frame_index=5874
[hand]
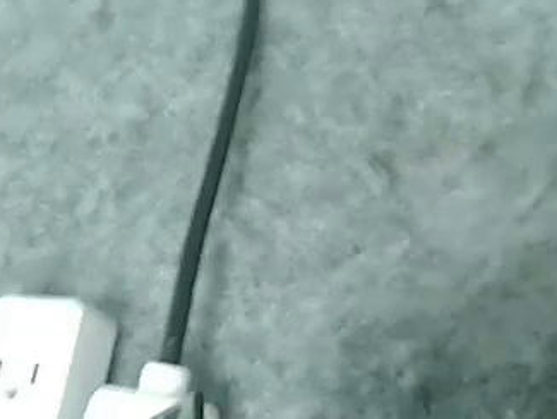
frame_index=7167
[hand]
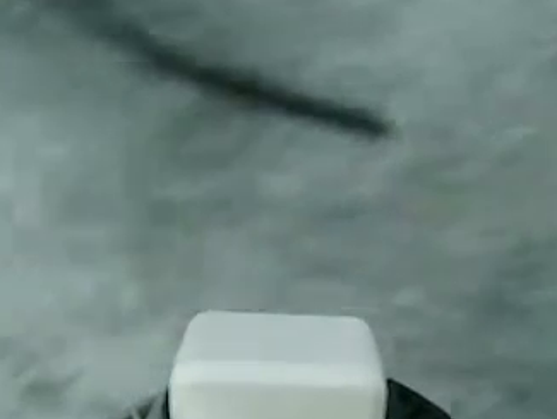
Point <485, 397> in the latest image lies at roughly 199 millimeters from the camera.
